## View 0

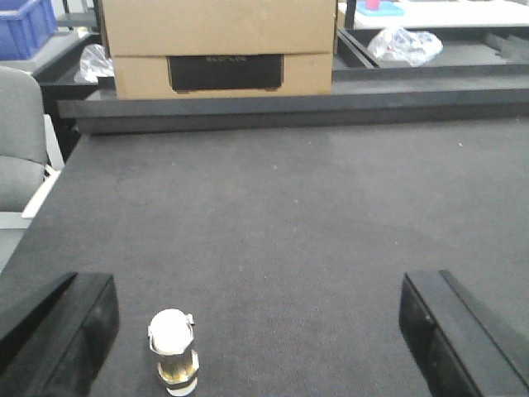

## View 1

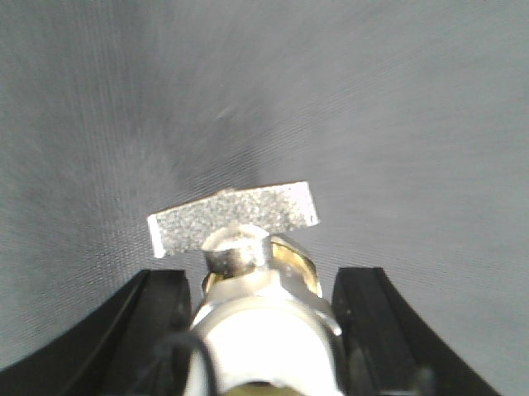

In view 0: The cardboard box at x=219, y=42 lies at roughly 817 mm from the camera.
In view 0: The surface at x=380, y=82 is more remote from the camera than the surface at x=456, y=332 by 1014 mm.
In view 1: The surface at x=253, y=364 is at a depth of 87 mm.
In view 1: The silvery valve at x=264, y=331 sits 87 mm from the camera.
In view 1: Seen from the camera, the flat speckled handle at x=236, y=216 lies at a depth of 108 mm.
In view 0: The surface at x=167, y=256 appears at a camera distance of 575 mm.
